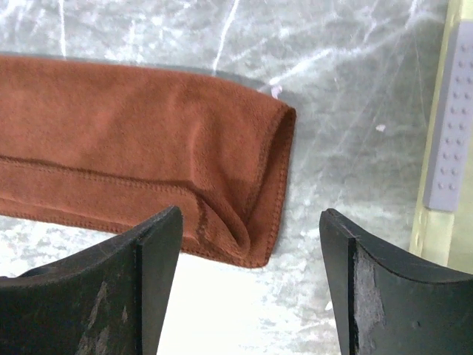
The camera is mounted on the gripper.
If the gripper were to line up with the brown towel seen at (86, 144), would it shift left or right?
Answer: left
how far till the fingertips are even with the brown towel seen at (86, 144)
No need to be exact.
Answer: 11 cm
